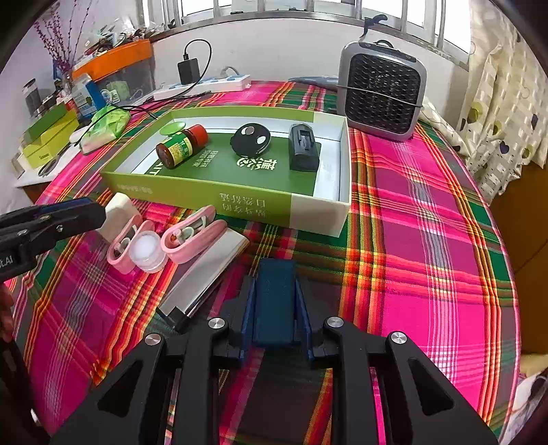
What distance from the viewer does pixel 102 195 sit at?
0.189 metres

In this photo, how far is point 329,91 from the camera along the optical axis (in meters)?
0.384

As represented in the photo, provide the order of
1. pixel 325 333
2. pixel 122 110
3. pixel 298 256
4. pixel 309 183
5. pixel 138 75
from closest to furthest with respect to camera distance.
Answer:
pixel 325 333 → pixel 298 256 → pixel 309 183 → pixel 122 110 → pixel 138 75

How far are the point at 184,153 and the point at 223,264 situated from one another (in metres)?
0.136

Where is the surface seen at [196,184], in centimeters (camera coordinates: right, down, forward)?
(-5.3, -3.2, 14.0)

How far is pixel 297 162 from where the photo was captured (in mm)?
185

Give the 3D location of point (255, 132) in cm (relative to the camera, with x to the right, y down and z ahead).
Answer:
(-1.7, -10.1, 20.2)

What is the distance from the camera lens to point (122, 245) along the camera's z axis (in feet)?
0.437

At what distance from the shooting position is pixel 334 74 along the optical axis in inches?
18.84

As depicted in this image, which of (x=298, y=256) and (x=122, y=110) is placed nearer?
(x=298, y=256)

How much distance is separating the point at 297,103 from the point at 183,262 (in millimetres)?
324

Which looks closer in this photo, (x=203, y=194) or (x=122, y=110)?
(x=203, y=194)

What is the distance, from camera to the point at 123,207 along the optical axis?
0.135 meters

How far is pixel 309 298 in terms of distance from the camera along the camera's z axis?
3.83 inches

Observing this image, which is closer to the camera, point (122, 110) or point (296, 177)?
point (296, 177)

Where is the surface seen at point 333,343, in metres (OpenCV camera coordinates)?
(0.024, 0.044, 0.070)

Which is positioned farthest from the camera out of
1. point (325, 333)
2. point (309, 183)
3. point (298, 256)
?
point (309, 183)

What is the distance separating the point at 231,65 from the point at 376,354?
0.726 meters

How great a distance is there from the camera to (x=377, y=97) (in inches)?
7.90

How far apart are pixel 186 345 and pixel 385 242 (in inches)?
5.73

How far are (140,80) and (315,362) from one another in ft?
2.653

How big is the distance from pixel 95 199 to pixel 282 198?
23.1cm

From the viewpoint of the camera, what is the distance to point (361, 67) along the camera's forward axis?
182 mm
